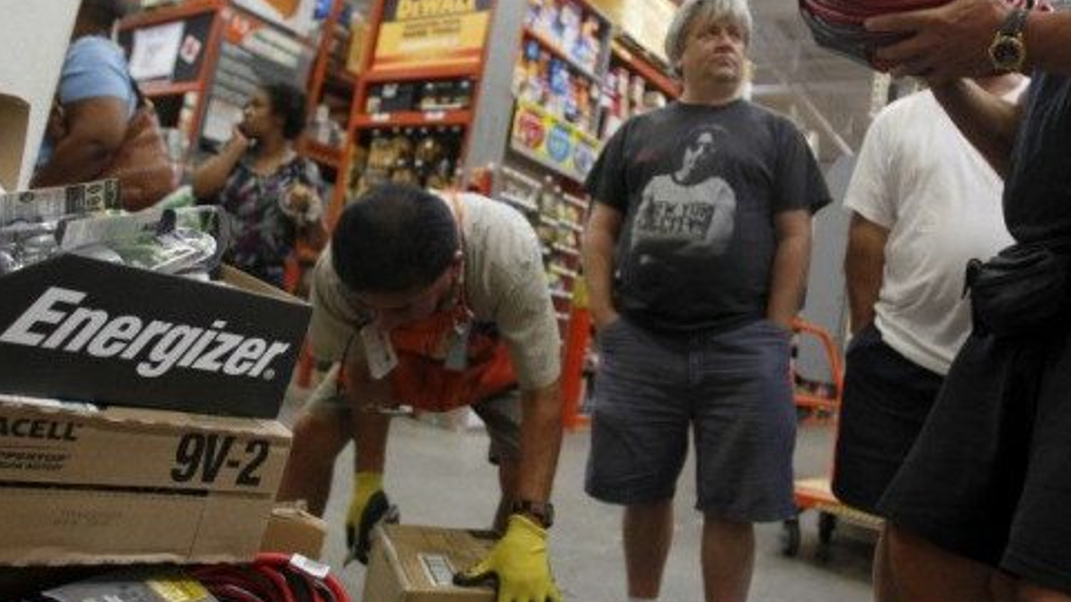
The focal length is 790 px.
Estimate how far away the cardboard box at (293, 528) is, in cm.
106.4
